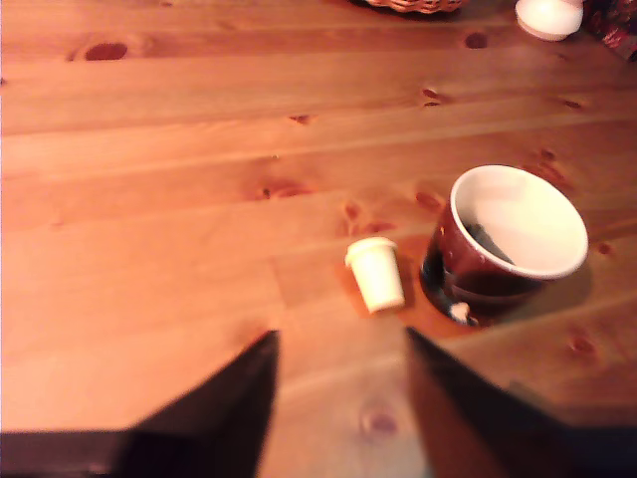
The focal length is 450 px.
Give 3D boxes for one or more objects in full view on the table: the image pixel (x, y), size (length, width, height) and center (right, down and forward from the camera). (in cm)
- small white cup: [372, 261], [4.2, 3.2, 3.7], [3.6, 2.8, 29.6] cm
- brown ceramic mug: [502, 234], [7.9, 7.8, 7.9], [11.1, 0.9, 29.8] cm

